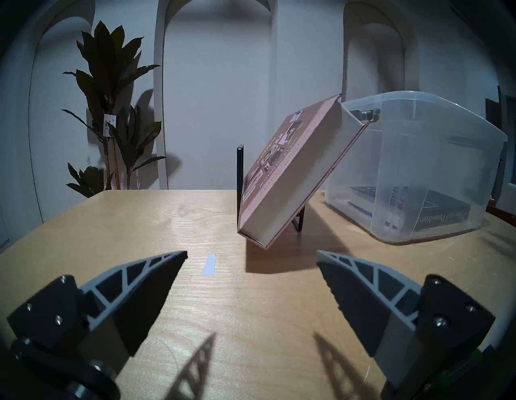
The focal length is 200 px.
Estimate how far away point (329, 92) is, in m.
1.316
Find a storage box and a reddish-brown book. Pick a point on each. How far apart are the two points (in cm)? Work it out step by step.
Storage box: pixel (414, 178), depth: about 25.3 cm
Reddish-brown book: pixel (312, 139), depth: about 18.1 cm
Offset across the image: about 17.7 cm
Depth offset = 25.3 - 18.1 = 7.2 cm
Straight-line distance = sqrt(offset across the image^2 + depth offset^2) = sqrt(17.7^2 + 7.2^2) = 19.1 cm
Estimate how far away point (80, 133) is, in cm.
127.3
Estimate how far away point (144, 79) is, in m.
1.116
